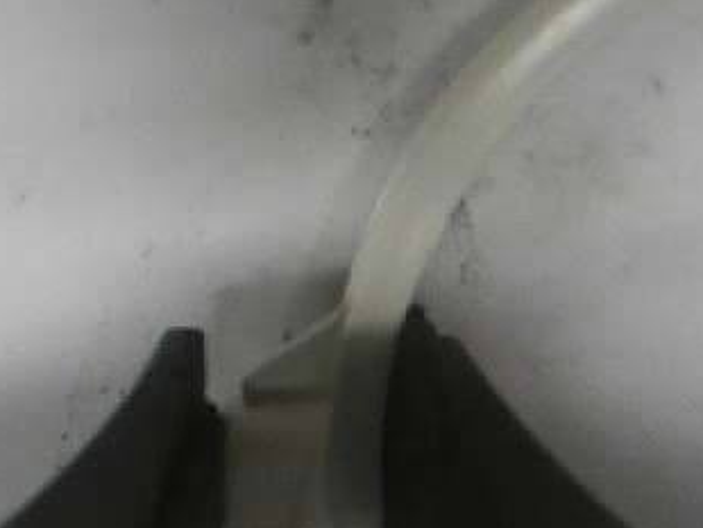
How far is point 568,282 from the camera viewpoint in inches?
5.44

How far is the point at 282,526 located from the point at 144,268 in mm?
35

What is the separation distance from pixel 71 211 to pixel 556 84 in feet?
0.201

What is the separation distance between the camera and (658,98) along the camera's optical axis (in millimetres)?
134

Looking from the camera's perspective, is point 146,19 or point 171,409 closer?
point 171,409

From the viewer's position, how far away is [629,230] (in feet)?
0.450

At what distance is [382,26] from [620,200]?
36 millimetres

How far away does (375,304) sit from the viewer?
12.6 centimetres

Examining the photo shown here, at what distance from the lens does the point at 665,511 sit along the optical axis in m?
0.144

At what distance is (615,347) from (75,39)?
7.6 centimetres

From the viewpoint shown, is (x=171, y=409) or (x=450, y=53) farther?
(x=450, y=53)

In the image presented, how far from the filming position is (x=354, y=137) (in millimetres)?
135

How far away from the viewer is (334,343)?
128mm

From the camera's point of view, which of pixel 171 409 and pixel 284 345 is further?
pixel 284 345

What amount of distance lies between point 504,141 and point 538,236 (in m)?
0.012

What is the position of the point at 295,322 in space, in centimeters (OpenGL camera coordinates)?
(-0.7, -0.7, -13.9)

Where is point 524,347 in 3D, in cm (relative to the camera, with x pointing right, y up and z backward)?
(2.1, -1.0, -14.0)

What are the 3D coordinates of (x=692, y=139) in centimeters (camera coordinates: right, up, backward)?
(4.1, 1.5, -13.5)

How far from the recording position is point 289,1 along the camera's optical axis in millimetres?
132

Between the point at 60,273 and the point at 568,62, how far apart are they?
66mm

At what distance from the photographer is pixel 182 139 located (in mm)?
135
